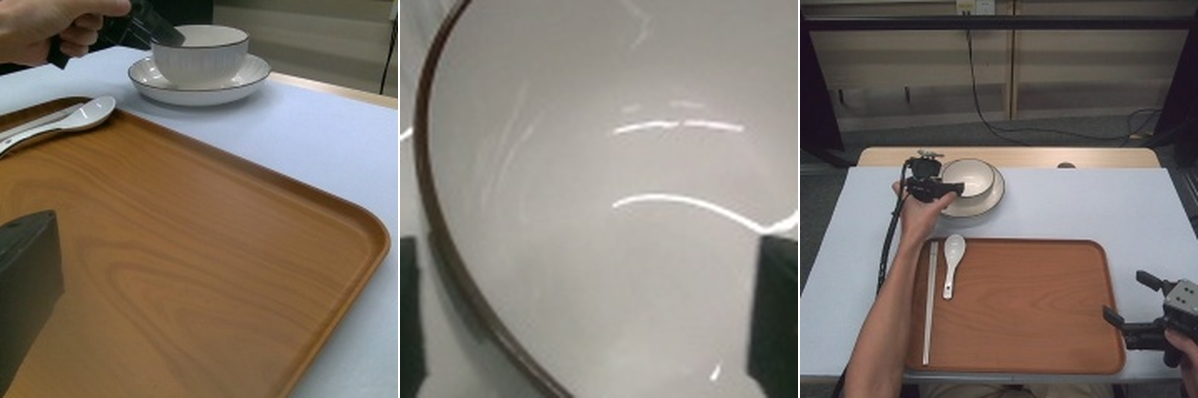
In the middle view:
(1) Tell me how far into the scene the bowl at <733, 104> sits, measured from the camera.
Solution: Maybe 159 mm.
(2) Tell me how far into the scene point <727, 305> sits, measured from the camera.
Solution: Maybe 172 mm.
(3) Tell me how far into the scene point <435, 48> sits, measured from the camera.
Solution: Maybe 109 mm.
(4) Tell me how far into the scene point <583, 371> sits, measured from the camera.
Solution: Maybe 154 mm.
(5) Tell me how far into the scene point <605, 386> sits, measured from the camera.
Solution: Maybe 153 mm.
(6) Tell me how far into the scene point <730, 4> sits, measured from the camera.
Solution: Maybe 144 mm.
